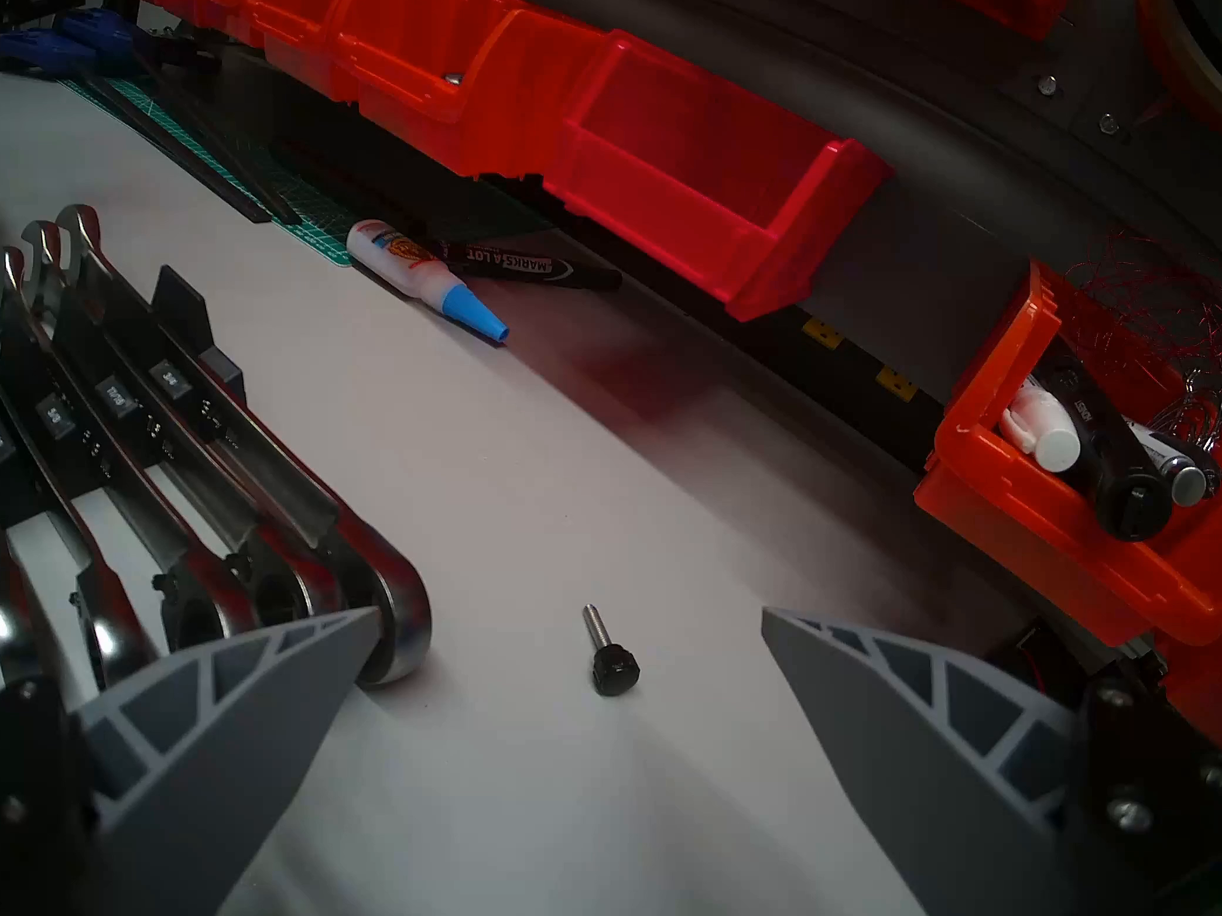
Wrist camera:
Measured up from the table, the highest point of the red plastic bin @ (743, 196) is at 6.0 in.
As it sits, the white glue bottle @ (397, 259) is 0.9 in tall.
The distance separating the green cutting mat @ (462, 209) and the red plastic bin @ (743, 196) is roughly 9.4 in.
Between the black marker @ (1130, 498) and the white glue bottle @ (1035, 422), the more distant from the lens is the white glue bottle.
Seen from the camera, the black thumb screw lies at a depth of 6.7 in.
